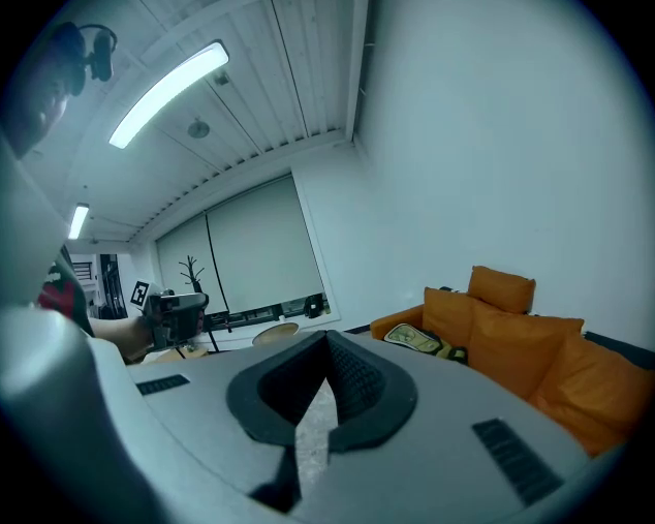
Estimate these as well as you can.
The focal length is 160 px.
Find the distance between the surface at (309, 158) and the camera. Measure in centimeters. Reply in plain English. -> The estimated depth of the surface at (309, 158) from the camera is 193.9 centimeters.
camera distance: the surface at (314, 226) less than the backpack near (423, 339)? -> No.
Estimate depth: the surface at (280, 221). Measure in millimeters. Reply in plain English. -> From the lens, the surface at (280, 221) is about 2127 millimeters away.
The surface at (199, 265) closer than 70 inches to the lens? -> No.
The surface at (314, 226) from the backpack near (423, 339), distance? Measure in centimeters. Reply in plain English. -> The real-world distance between the surface at (314, 226) and the backpack near (423, 339) is approximately 168.6 centimeters.
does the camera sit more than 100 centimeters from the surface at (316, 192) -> Yes.
